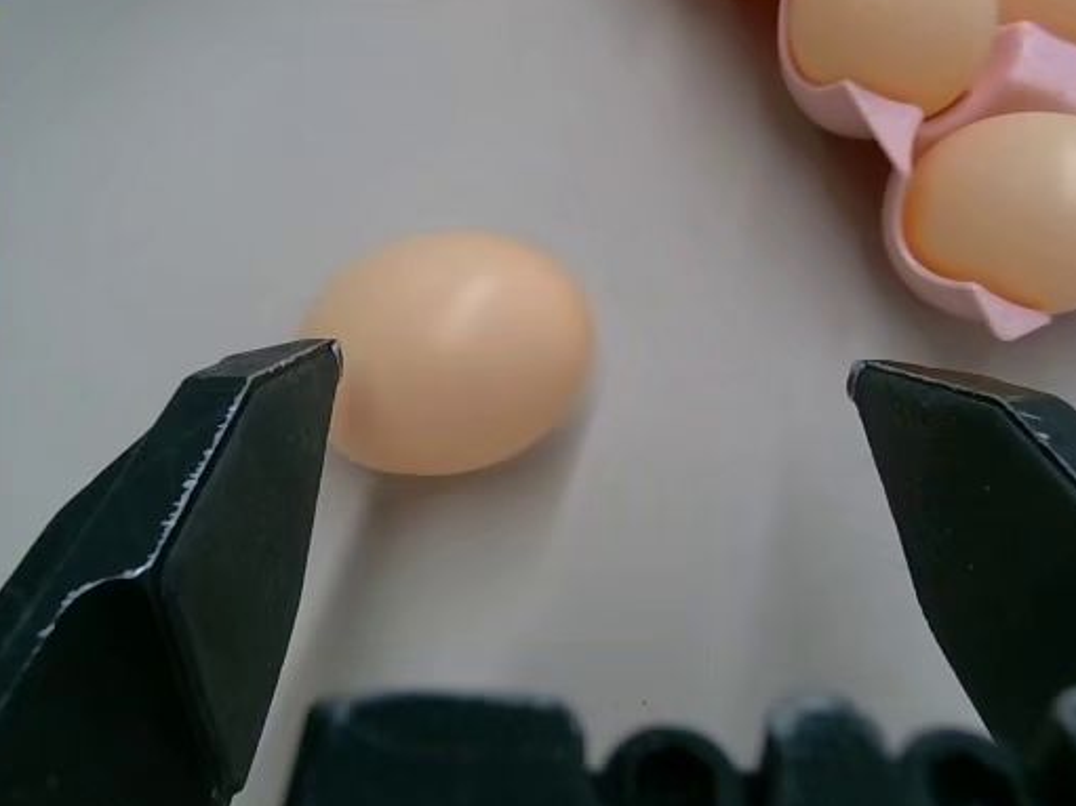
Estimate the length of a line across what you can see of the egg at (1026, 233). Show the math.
Actual size ≈ 3.7 cm
Endpoints: (1003, 297), (1069, 117)
Size in the image = √((1069 − 1003)² + (297 − 117)²) = 192 px
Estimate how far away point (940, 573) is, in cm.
8.4
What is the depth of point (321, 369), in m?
0.096
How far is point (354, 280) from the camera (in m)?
0.126
